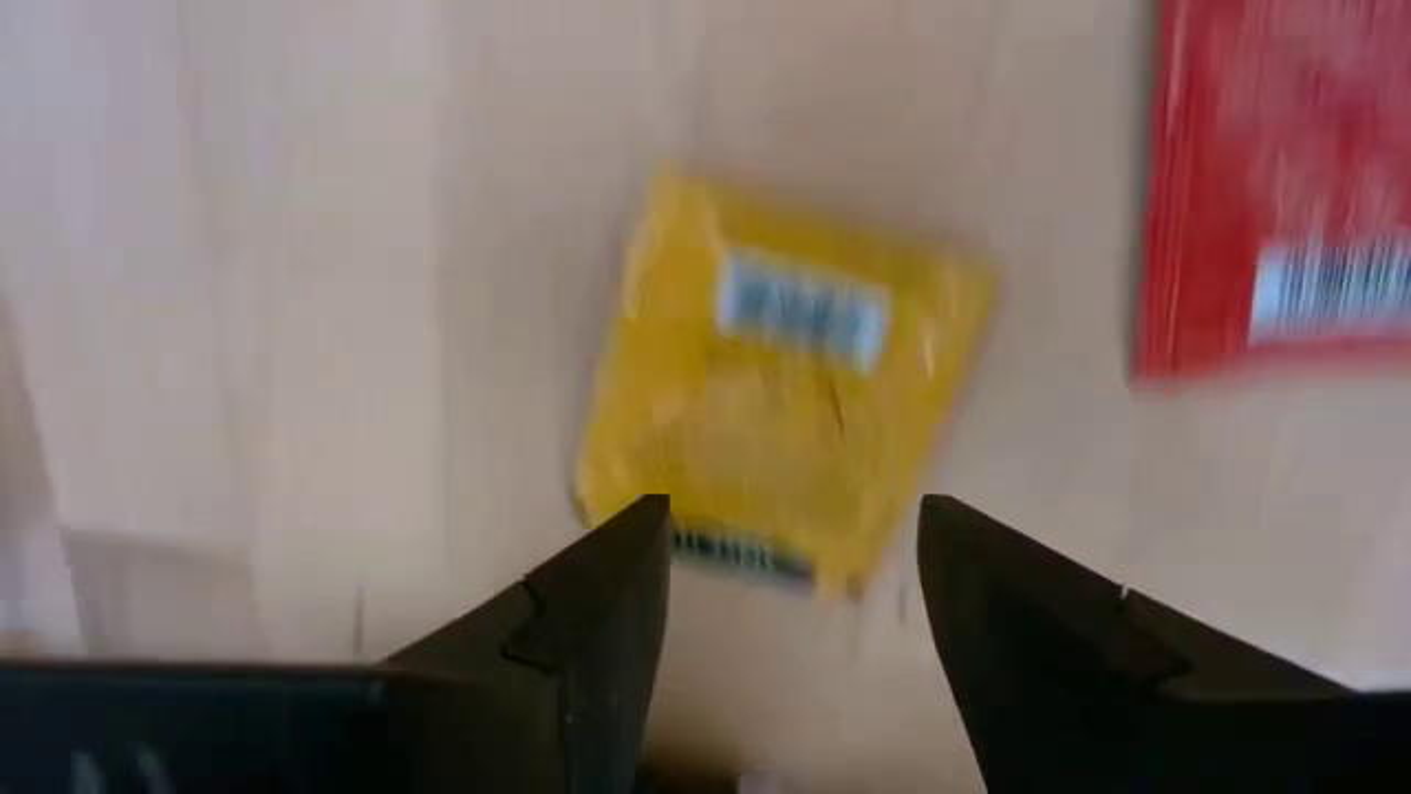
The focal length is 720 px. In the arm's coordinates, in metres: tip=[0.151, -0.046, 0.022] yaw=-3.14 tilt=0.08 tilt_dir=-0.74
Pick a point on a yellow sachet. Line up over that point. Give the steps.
Yellow sachet: pixel (772, 409)
Where the gripper would land: (773, 444)
Error right in the picture ~ 0.000 m
Error up in the picture ~ 0.007 m
Picture right, in the arm's axes = (cos(yaw), sin(yaw)) = (cos(-3.14), sin(-3.14)) = (-1.000, -0.002)
Picture up, in the arm's axes = (-sin(yaw), cos(yaw)) = (0.002, -1.000)
Move = error right * picture right + error up * picture up = 0.000 * (-1.000, -0.002) + 0.007 * (0.002, -1.000) = (0.000, -0.007) m
Goal = tip + move = (0.151, -0.046) + (0.000, -0.007) = (0.151, -0.053) m
Distance to move = sqrt(0.000**2 + (-0.007)**2) = 0.007 m
Lined up already (within 0.02 m)? 0.007 < 0.02, so yes
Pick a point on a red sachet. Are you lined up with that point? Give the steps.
Red sachet: pixel (1290, 177)
Where the gripper would land: (773, 444)
Error right in the picture ~ 0.089 m
Error up in the picture ~ 0.051 m
Picture right, in the arm's axes = (cos(yaw), sin(yaw)) = (cos(-3.14), sin(-3.14)) = (-1.000, -0.002)
Picture up, in the arm's axes = (-sin(yaw), cos(yaw)) = (0.002, -1.000)
Move = error right * picture right + error up * picture up = 0.089 * (-1.000, -0.002) + 0.051 * (0.002, -1.000) = (-0.089, -0.051) m
Goal = tip + move = (0.151, -0.046) + (-0.089, -0.051) = (0.062, -0.097) m
Distance to move = sqrt((-0.089)**2 + (-0.051)**2) = 0.103 m
Lined up (within 0.02 m)? 0.103 >= 0.02, so no
